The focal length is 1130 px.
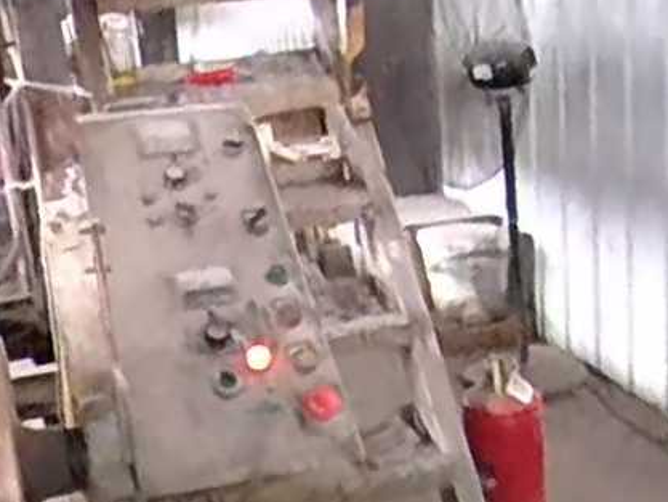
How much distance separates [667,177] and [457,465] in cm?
126.4

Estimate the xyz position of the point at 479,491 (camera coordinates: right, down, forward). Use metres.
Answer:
(0.250, 0.413, 1.924)

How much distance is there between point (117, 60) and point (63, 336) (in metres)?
1.229

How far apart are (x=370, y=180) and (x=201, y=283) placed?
0.911m

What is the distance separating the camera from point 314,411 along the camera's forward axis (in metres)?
1.213

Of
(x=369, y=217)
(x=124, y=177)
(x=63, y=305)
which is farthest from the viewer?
(x=369, y=217)

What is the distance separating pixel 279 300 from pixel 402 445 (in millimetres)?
794

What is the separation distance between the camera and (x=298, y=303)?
4.349 ft

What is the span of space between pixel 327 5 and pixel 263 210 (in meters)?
0.980

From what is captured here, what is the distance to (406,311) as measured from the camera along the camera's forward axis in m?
2.006

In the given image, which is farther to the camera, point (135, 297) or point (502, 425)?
point (502, 425)

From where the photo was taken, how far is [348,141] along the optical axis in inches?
88.92

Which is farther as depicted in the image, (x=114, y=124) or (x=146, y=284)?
(x=114, y=124)

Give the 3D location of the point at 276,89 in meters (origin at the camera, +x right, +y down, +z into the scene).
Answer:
(-0.118, -0.330, 2.316)

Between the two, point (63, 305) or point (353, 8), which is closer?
point (63, 305)

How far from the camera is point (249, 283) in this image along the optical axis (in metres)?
1.351

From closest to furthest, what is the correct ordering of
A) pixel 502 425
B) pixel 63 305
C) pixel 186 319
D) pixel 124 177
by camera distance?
1. pixel 63 305
2. pixel 186 319
3. pixel 124 177
4. pixel 502 425

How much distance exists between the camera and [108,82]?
2.278 metres

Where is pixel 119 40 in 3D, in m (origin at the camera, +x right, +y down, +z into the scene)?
(-0.432, -0.423, 2.296)

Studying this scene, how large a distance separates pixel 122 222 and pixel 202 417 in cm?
27.4

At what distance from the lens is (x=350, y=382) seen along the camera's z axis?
207.0 centimetres

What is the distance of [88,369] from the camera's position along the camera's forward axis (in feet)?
3.761

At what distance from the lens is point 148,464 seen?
1.266 m
